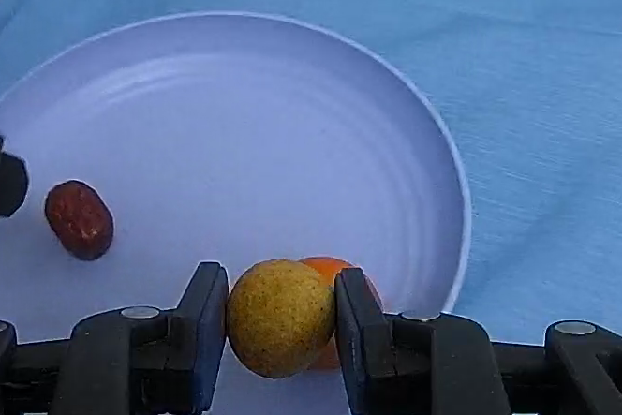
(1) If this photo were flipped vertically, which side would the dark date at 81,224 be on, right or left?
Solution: Left
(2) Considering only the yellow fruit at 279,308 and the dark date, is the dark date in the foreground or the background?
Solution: The background
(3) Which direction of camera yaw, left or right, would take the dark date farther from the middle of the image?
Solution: Right
